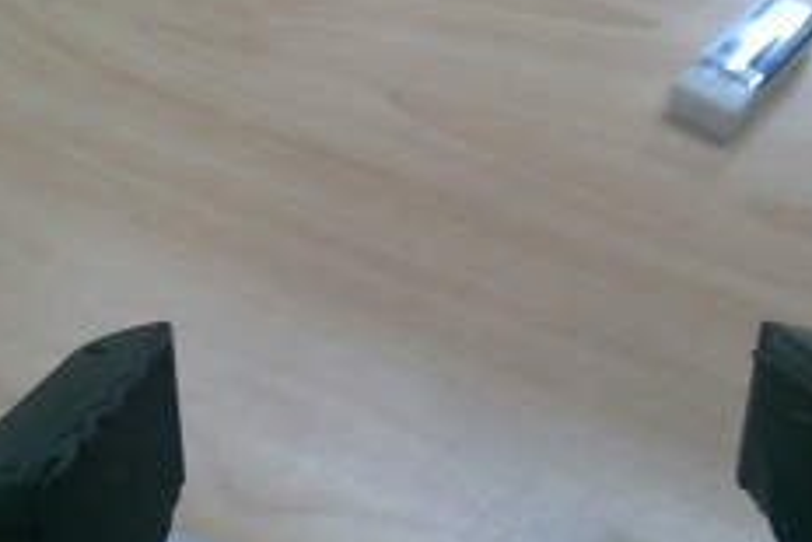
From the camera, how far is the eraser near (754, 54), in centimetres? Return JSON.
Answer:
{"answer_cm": 18.0}
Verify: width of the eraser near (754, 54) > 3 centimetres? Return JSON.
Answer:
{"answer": false}
